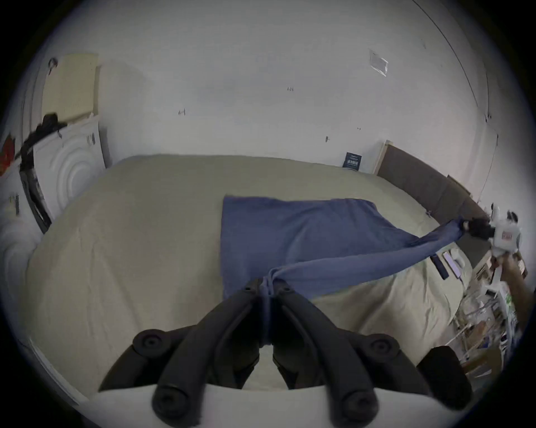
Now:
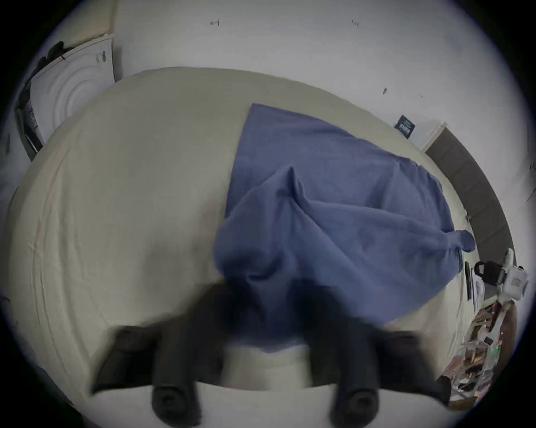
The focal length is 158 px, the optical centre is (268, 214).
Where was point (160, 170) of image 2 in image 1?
[185, 257]
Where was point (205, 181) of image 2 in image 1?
[211, 260]
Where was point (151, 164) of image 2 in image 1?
[179, 254]
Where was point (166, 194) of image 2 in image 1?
[194, 269]
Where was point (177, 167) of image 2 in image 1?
[194, 254]
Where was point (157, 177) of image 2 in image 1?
[185, 261]
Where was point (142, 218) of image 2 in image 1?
[185, 282]
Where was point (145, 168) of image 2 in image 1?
[176, 257]
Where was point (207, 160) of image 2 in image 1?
[209, 249]
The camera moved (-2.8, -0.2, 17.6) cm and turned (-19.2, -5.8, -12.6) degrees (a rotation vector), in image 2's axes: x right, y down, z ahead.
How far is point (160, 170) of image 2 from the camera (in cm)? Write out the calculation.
Match in image 1: (185, 257)
Lens distortion: too large to triangulate
Estimated depth ≈ 14.0 cm
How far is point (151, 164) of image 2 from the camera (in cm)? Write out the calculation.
Match in image 1: (179, 254)
Lens distortion: too large to triangulate
Estimated depth ≈ 14.1 cm
